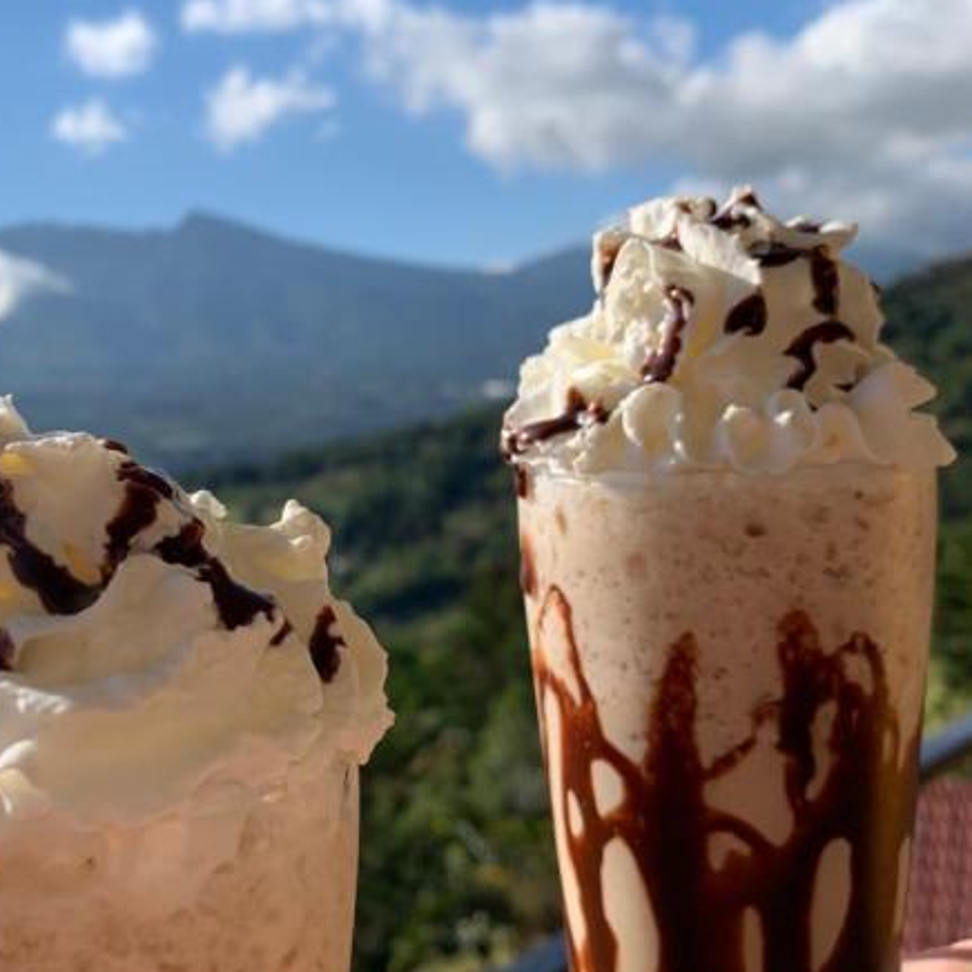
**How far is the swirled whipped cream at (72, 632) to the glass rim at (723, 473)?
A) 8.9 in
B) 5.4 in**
B

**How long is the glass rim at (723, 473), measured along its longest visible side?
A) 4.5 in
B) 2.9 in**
B

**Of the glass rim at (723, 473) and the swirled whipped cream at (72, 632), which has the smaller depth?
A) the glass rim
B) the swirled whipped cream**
B

